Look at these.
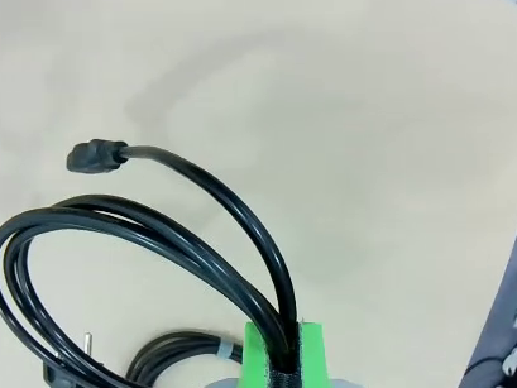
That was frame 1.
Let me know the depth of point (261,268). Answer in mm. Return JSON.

{"value_mm": 368}

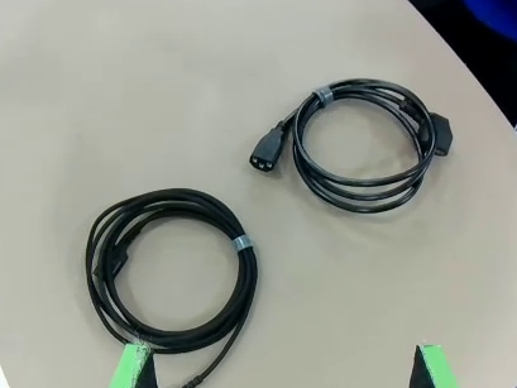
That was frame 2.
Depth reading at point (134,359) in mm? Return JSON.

{"value_mm": 120}

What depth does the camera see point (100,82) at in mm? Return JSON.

{"value_mm": 451}

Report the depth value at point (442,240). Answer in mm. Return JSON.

{"value_mm": 421}

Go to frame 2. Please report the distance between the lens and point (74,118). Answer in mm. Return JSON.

{"value_mm": 431}

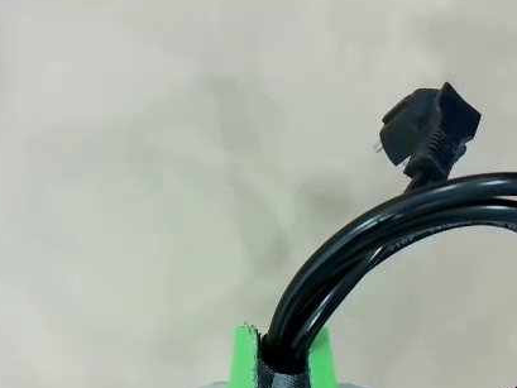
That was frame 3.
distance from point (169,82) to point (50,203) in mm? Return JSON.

{"value_mm": 101}

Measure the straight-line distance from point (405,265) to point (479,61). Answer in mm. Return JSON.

{"value_mm": 140}

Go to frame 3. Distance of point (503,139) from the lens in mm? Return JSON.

{"value_mm": 267}

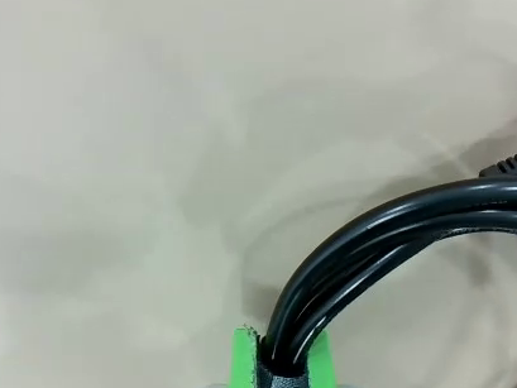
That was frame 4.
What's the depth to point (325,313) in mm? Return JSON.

{"value_mm": 121}

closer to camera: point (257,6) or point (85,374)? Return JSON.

{"value": "point (257,6)"}

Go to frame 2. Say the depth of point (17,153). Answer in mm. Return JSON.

{"value_mm": 410}

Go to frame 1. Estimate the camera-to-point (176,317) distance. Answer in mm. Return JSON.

{"value_mm": 368}

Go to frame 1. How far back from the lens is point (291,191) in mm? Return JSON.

{"value_mm": 359}

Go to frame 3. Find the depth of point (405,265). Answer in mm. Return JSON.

{"value_mm": 276}

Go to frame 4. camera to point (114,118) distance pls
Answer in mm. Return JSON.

{"value_mm": 147}

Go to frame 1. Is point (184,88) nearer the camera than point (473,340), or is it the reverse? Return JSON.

{"value": "point (184,88)"}

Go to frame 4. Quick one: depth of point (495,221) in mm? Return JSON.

{"value_mm": 107}

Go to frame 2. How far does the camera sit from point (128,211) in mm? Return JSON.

{"value_mm": 374}

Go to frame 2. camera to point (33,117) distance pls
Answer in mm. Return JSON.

{"value_mm": 428}

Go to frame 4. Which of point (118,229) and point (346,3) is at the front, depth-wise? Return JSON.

{"value": "point (346,3)"}

